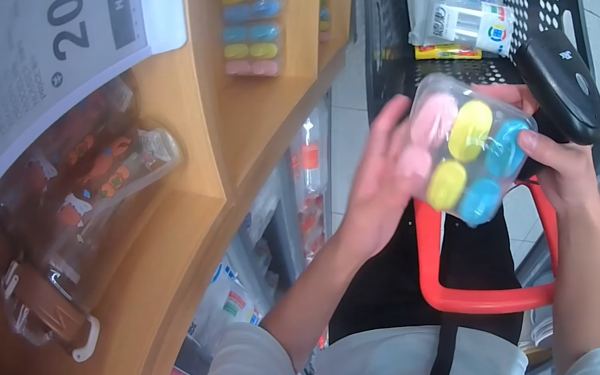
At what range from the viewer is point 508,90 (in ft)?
0.641

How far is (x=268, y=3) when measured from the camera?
1.507 feet

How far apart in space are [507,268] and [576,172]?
42.9 cm

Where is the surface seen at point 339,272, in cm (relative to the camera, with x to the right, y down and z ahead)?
(4.0, 9.0, 30.2)

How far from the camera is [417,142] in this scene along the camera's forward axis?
241 millimetres

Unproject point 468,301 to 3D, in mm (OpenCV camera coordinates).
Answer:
(212, 151, 315)

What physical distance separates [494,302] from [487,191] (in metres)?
0.186

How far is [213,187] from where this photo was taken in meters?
0.310

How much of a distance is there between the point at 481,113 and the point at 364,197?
0.128 meters

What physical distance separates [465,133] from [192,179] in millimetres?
279

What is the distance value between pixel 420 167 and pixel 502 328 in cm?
36.5

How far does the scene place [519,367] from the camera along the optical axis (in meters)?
0.346

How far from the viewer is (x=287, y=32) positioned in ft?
1.802

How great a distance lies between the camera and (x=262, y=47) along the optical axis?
50.6cm

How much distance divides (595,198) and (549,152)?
84 millimetres

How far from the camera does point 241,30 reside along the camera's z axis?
0.492 metres

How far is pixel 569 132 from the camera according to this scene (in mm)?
147

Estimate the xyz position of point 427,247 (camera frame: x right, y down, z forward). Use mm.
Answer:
(177, 85, 380)
